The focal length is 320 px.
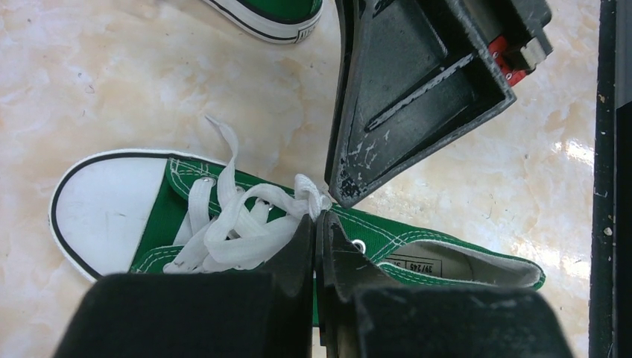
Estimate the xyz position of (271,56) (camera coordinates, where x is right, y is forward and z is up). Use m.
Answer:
(-0.039, 0.254, 0.097)

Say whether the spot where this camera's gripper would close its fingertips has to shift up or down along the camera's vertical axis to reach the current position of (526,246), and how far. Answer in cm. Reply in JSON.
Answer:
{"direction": "down", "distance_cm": 3.3}

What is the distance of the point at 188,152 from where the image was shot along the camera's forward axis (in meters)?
0.22

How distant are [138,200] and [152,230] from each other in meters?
0.02

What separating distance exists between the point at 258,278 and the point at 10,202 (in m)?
0.24

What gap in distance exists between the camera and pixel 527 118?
0.929ft

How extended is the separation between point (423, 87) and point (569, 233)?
22.4 centimetres

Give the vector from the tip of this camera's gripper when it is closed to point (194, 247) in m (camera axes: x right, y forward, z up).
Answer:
(-0.065, 0.016, -0.016)

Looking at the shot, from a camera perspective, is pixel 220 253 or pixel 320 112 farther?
pixel 320 112

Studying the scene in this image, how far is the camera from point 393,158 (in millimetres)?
139

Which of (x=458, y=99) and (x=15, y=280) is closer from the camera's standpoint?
(x=458, y=99)

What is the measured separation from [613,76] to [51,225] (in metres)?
0.49

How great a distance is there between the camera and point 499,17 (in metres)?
0.12

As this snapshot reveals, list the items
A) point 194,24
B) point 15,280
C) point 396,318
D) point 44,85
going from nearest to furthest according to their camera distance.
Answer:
point 396,318, point 15,280, point 44,85, point 194,24

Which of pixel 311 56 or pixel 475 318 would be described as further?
pixel 311 56

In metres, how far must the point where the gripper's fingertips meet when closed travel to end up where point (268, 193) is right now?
0.03

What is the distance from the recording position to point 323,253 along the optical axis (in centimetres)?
10.0

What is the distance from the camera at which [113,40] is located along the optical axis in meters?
0.23

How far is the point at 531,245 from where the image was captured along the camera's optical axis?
250 millimetres

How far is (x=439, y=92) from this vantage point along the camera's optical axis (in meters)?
0.13

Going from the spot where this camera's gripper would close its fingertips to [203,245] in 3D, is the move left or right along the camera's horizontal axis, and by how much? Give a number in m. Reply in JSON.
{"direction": "left", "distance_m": 0.059}

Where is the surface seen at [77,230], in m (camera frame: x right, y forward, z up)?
(-0.135, 0.177, -0.029)

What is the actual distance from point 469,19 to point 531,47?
0.03 metres

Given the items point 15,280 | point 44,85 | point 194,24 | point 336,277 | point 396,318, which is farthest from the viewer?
point 194,24

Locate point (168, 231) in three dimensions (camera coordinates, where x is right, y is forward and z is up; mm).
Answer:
(-83, 174, -28)

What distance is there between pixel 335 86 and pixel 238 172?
4.29 inches

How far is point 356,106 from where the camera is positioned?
5.19 inches
